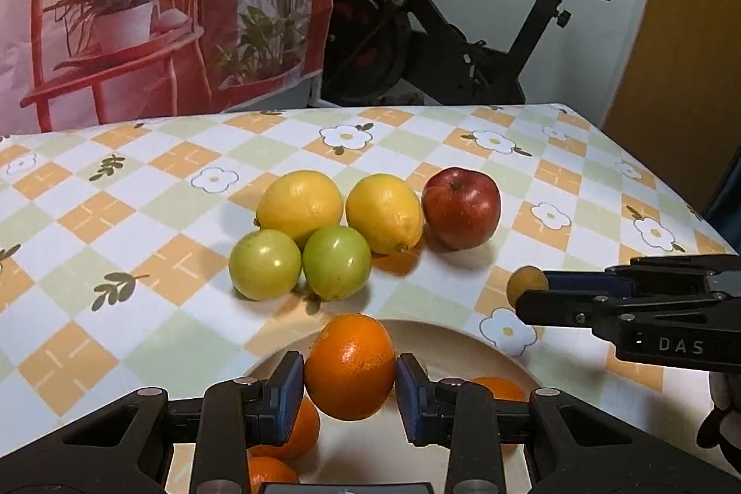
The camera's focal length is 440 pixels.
**Question:** What is the direct line distance between the red apple at pixel (461, 200) and the orange at pixel (350, 361) in cm?
**Answer:** roughly 19 cm

**Question:** Quick check: width of the red apple in cm?
**Answer:** roughly 6 cm

**Question:** How far back from the lens is the orange at pixel (350, 361) in cm?
**Answer:** roughly 15 cm

**Question:** What's the depth of the red apple in this frame in cm?
**Answer:** roughly 31 cm

